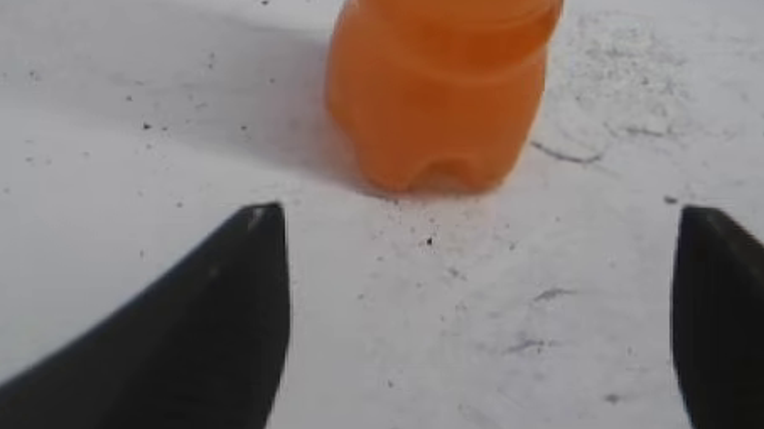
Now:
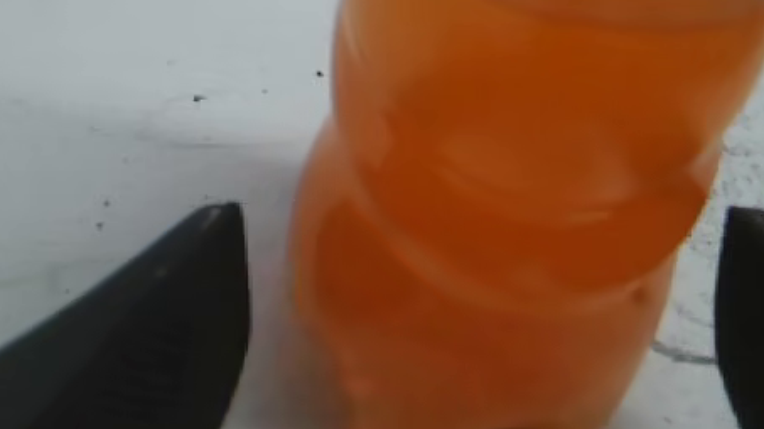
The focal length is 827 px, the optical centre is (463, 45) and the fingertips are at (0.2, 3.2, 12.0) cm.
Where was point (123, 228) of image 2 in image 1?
[224, 69]
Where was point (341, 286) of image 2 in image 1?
[354, 78]
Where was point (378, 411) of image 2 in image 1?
[376, 150]
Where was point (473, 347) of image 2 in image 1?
[424, 103]
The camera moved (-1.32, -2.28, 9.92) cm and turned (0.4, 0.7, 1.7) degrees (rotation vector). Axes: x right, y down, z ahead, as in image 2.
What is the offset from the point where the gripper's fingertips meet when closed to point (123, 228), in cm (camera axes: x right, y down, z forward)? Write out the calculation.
In image 1: (224, 69)
Lens distortion: small
Without the rotation = (224, 69) rotated by (-0.4, -0.7, -1.7) degrees = (214, 82)
Shift in y = 82 - 228 = -146 px
Pixels from centre = 82 - 45 = 37 px
Depth = (focal length × move down - pixels from centre × move ahead) / shift = (827 × (-2.28) - 37 × 9.92) / (-146) = (-1885.56 - 367.04) / (-146) = -2252.6 / (-146) = 15.4 cm
Right of the camera = (x - centre x) × depth / focal length = (123 - 463) × 15.4 / 827 = -6.3 cm
Down from the camera = (y - centre y) × depth / focal length = (228 - 45) × 15.4 / 827 = 3.4 cm
Offset = (right, down, depth) - fingertips = (-6.3, 3.4, 15.4) - (0.2, 3.2, 12.0) = (-6.5, 0.2, 3.4) cm
Between the fingers? no
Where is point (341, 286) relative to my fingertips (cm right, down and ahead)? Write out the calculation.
In image 1: (354, 78)
Lens distortion: small
Without the rotation = (354, 78) rotated by (-0.4, -0.7, -1.7) degrees = (345, 87)
Shift in y = 87 - 286 = -199 px
Pixels from centre = 87 - 45 = 42 px
Depth = (focal length × move down - pixels from centre × move ahead) / shift = (827 × (-2.28) - 42 × 9.92) / (-199) = (-1885.56 - 416.64) / (-199) = -2302.2 / (-199) = 11.6 cm
Right of the camera = (x - centre x) × depth / focal length = (341 - 463) × 11.6 / 827 = -1.7 cm
Down from the camera = (y - centre y) × depth / focal length = (286 - 45) × 11.6 / 827 = 3.4 cm
Offset = (right, down, depth) - fingertips = (-1.7, 3.4, 11.6) - (0.2, 3.2, 12.0) = (-1.9, 0.2, -0.4) cm
Between the fingers? yes
